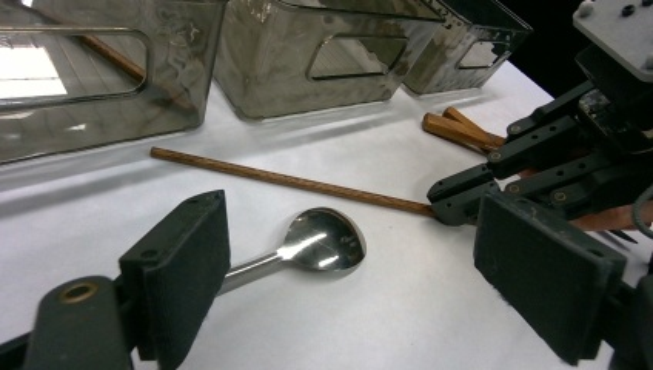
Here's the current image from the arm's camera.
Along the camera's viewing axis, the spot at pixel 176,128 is 0.178 m out.
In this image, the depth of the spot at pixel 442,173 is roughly 0.260 m.
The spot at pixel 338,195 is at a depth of 0.199 m.
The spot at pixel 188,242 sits 0.073 m from the camera.
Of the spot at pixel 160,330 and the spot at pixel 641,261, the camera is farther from the spot at pixel 641,261.
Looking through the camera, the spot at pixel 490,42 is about 0.317 m away.
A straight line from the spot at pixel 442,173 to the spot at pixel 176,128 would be 0.191 m long.
